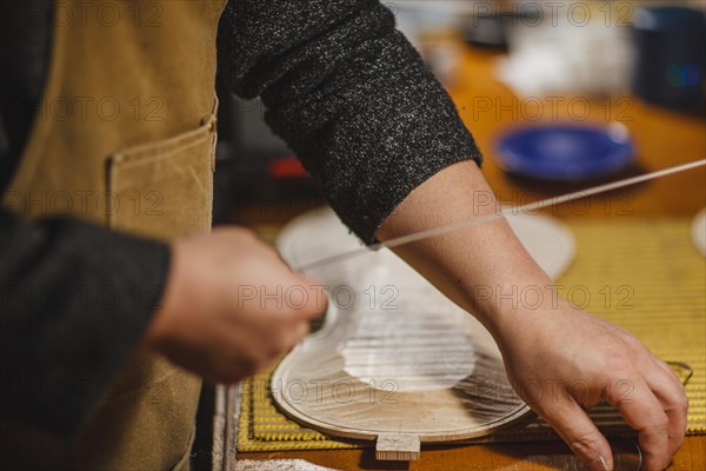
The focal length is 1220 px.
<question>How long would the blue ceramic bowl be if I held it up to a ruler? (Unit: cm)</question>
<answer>around 14 cm</answer>
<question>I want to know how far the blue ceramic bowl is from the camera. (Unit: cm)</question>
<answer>around 127 cm</answer>
